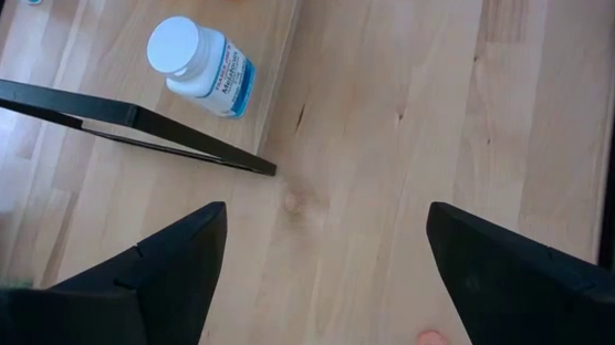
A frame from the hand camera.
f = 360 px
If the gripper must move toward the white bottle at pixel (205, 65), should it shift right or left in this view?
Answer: Left
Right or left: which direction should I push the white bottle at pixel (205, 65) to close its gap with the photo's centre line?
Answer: Right
